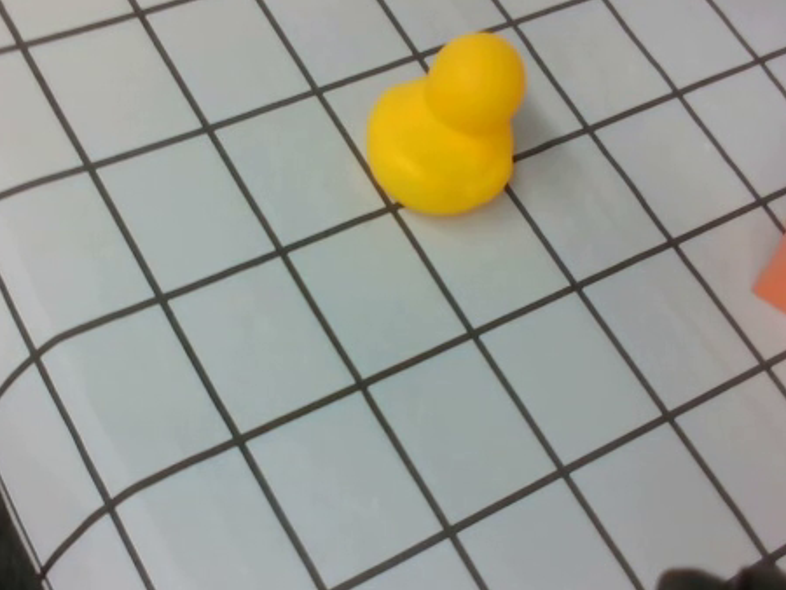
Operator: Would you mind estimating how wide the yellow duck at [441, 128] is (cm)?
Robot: 5.1 cm, roughly.
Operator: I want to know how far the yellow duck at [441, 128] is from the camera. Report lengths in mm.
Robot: It's about 381 mm away.
